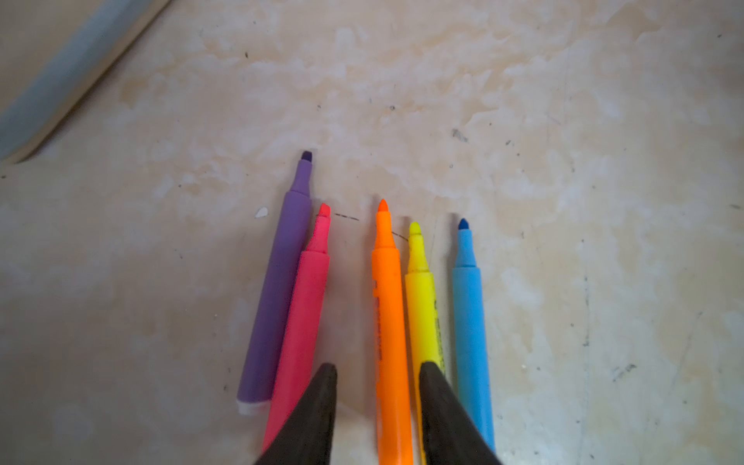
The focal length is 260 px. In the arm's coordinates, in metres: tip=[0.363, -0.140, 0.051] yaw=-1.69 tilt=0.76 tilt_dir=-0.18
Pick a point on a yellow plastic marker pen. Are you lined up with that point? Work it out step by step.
Yellow plastic marker pen: at (419, 279)
Going straight down, the gripper lands at: (372, 362)
Offset right in the picture: about 0.024 m
Offset up in the picture: about 0.036 m
Picture right, in the arm's axes = (cos(yaw), sin(yaw)) = (cos(-1.69), sin(-1.69)) = (-0.119, -0.993)
Picture up, in the arm's axes = (-sin(yaw), cos(yaw)) = (0.993, -0.119)
Move = offset right * picture right + offset up * picture up = 0.024 * (-0.119, -0.993) + 0.036 * (0.993, -0.119) = (0.033, -0.028) m
Target = tip + move = (0.363, -0.140) + (0.033, -0.028) = (0.396, -0.168) m
Length of the move = sqrt(0.033^2 + (-0.028)^2) = 0.043 m
Lined up (within 0.02 m)? 0.043 >= 0.02, so no
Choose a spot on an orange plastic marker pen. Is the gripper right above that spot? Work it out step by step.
Orange plastic marker pen: at (393, 401)
Going straight down, the gripper lands at: (372, 362)
Offset right in the picture: about 0.010 m
Offset up in the picture: about -0.014 m
Picture right, in the arm's axes = (cos(yaw), sin(yaw)) = (cos(-1.69), sin(-1.69)) = (-0.119, -0.993)
Picture up, in the arm's axes = (-sin(yaw), cos(yaw)) = (0.993, -0.119)
Move = offset right * picture right + offset up * picture up = 0.010 * (-0.119, -0.993) + (-0.014) * (0.993, -0.119) = (-0.015, -0.008) m
Target = tip + move = (0.363, -0.140) + (-0.015, -0.008) = (0.348, -0.148) m
Length of the move = sqrt((-0.015)^2 + (-0.008)^2) = 0.017 m
Lined up (within 0.02 m)? 0.017 < 0.02, so yes
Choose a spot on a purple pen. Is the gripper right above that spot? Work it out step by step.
Purple pen: at (267, 336)
Going straight down, the gripper lands at: (372, 362)
Offset right in the picture: about -0.048 m
Offset up in the picture: about 0.011 m
Picture right, in the arm's axes = (cos(yaw), sin(yaw)) = (cos(-1.69), sin(-1.69)) = (-0.119, -0.993)
Picture up, in the arm's axes = (-sin(yaw), cos(yaw)) = (0.993, -0.119)
Move = offset right * picture right + offset up * picture up = -0.048 * (-0.119, -0.993) + 0.011 * (0.993, -0.119) = (0.017, 0.046) m
Target = tip + move = (0.363, -0.140) + (0.017, 0.046) = (0.380, -0.094) m
Length of the move = sqrt(0.017^2 + 0.046^2) = 0.049 m
Lined up (within 0.02 m)? 0.049 >= 0.02, so no
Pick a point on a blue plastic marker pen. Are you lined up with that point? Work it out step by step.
Blue plastic marker pen: at (474, 384)
Going straight down, the gripper lands at: (372, 362)
Offset right in the picture: about 0.047 m
Offset up in the picture: about -0.009 m
Picture right, in the arm's axes = (cos(yaw), sin(yaw)) = (cos(-1.69), sin(-1.69)) = (-0.119, -0.993)
Picture up, in the arm's axes = (-sin(yaw), cos(yaw)) = (0.993, -0.119)
Move = offset right * picture right + offset up * picture up = 0.047 * (-0.119, -0.993) + (-0.009) * (0.993, -0.119) = (-0.015, -0.046) m
Target = tip + move = (0.363, -0.140) + (-0.015, -0.046) = (0.348, -0.186) m
Length of the move = sqrt((-0.015)^2 + (-0.046)^2) = 0.048 m
Lined up (within 0.02 m)? 0.048 >= 0.02, so no
